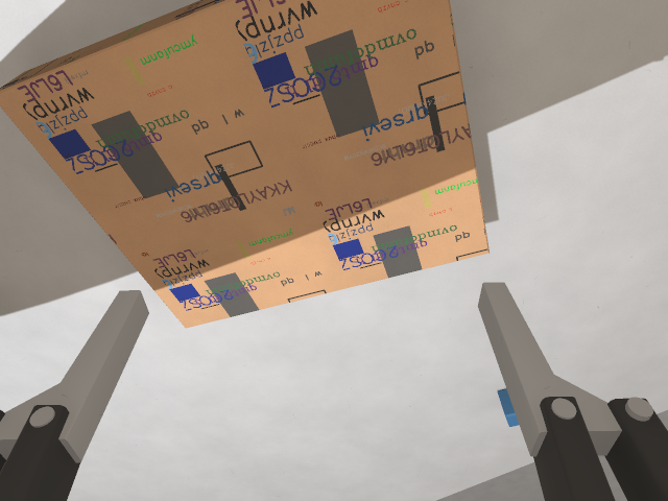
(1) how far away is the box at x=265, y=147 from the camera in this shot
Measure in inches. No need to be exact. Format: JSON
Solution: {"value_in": 8}
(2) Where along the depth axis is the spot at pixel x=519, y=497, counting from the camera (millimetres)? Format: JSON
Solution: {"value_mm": 2028}
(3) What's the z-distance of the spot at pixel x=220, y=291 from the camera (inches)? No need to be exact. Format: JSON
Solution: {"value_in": 10}
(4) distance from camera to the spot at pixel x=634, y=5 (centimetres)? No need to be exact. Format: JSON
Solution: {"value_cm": 20}
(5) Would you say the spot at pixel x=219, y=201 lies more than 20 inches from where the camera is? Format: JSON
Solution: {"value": false}
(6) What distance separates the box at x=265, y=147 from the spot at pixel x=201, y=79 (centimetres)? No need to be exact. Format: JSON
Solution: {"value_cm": 4}
